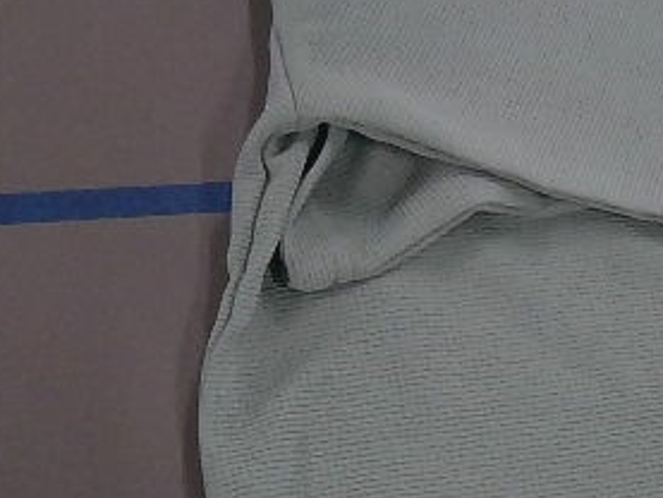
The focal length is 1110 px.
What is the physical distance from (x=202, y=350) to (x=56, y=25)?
0.384 feet

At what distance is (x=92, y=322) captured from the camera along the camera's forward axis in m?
0.343

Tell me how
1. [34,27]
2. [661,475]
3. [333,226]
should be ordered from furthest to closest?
[34,27], [333,226], [661,475]

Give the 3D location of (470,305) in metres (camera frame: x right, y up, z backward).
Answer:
(0.043, -0.017, -0.347)

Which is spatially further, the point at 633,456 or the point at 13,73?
the point at 13,73

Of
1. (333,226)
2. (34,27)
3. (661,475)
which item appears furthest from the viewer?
(34,27)

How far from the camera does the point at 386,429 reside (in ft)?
1.089

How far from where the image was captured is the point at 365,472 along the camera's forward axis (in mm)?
327

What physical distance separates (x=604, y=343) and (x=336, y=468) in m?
0.093

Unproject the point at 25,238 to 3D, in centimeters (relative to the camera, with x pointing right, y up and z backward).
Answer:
(-9.1, 0.2, -35.2)

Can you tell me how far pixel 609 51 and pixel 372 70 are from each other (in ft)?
0.265

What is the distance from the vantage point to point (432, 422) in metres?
0.333

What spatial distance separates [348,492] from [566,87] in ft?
0.500

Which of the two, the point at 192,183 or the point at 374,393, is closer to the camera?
the point at 374,393

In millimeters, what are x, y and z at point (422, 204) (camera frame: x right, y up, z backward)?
(28, 14, -350)

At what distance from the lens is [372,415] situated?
1.094 ft

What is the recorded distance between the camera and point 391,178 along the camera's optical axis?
0.359m

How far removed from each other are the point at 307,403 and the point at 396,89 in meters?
0.107

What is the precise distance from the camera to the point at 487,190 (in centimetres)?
35.3

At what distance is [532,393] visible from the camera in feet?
1.104

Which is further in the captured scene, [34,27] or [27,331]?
[34,27]

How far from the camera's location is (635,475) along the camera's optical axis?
32.8 cm

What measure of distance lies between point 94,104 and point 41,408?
0.098 m
